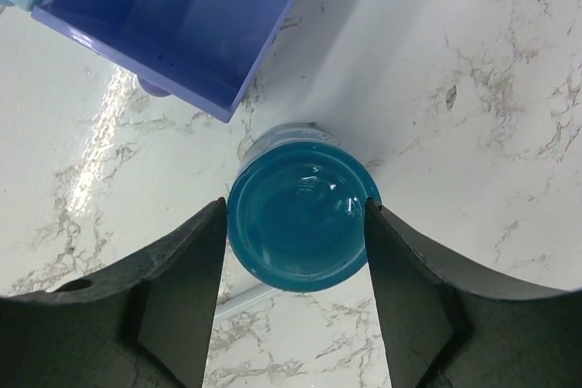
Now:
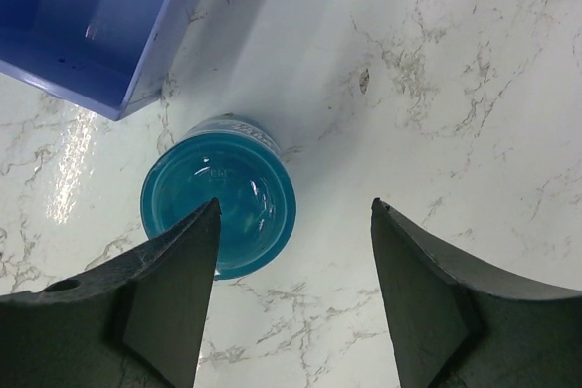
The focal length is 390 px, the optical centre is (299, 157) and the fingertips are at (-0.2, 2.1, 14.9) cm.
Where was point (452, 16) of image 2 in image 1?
[546, 37]
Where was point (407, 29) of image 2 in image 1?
[499, 48]
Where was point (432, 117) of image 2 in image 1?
[516, 139]
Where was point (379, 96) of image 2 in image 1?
[464, 113]
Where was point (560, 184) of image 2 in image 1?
out of view
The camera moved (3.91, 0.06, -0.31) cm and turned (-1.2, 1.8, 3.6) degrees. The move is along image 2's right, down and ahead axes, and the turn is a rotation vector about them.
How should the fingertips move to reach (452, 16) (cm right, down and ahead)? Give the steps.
Same point in image 1: (546, 37)
Lens distortion: small
Corrected for the turn = (546, 37) rotated by (1.2, -1.8, -3.6) degrees = (523, 16)
Parallax in x = 523 − 452 = 71 px
Pixels from centre = 523 − 299 = 224 px
Depth = (focal length × move right − pixels from centre × move ahead) ÷ parallax = (390 × 3.91 − 224 × (-0.31)) ÷ 71 = (1524.9 − (-69.44)) ÷ 71 = 1594.34 ÷ 71 = 22.5 cm
Right of the camera = (x − centre x) × depth ÷ focal length = (452 − 299) × 22.5 ÷ 390 = 8.8 cm
Down from the camera = (y − centre y) × depth ÷ focal length = (16 − 157) × 22.5 ÷ 390 = -8.1 cm
Offset = (right, down, depth) − fingertips = (8.8, -8.1, 22.5) − (-0.2, 2.1, 14.9) = (9.0, -10.2, 7.6) cm
If I closed now, would that point be between the fingertips? no
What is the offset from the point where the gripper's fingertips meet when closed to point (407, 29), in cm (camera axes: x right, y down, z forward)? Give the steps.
Same point in image 1: (499, 48)
Lens distortion: small
Corrected for the turn = (499, 48) rotated by (1.2, -1.8, -3.6) degrees = (478, 29)
Parallax in x = 478 − 407 = 71 px
Pixels from centre = 478 − 299 = 179 px
Depth = (focal length × move right − pixels from centre × move ahead) ÷ parallax = (390 × 3.91 − 179 × (-0.31)) ÷ 71 = (1524.9 − (-55.49)) ÷ 71 = 1580.39 ÷ 71 = 22.3 cm
Right of the camera = (x − centre x) × depth ÷ focal length = (407 − 299) × 22.3 ÷ 390 = 6.2 cm
Down from the camera = (y − centre y) × depth ÷ focal length = (29 − 157) × 22.3 ÷ 390 = -7.3 cm
Offset = (right, down, depth) − fingertips = (6.2, -7.3, 22.3) − (-0.2, 2.1, 14.9) = (6.4, -9.4, 7.4) cm
If I closed now, would that point be between the fingertips? no
